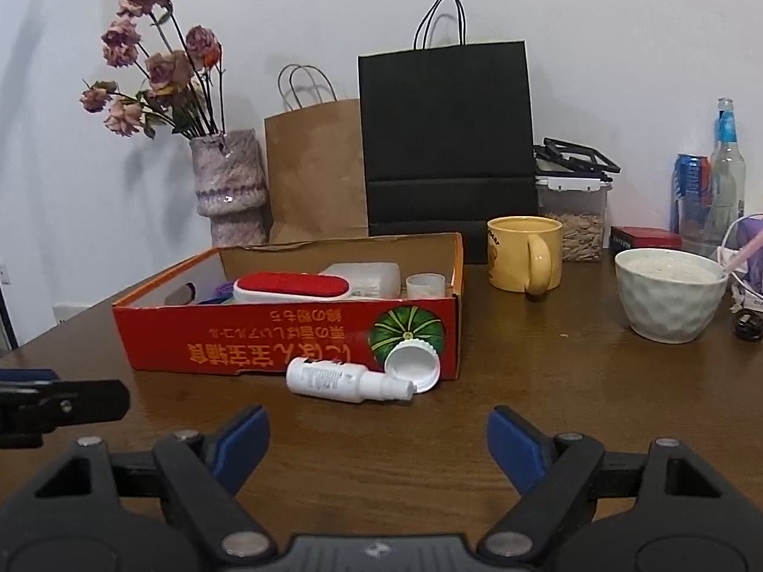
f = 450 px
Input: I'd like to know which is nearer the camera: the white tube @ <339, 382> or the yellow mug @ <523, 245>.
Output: white tube
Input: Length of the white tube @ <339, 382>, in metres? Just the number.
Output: 0.099
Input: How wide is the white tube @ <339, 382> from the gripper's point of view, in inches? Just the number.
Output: 1.1
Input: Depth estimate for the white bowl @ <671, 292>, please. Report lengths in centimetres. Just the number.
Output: 32.5
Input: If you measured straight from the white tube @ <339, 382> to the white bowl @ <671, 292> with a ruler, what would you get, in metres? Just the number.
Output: 0.285
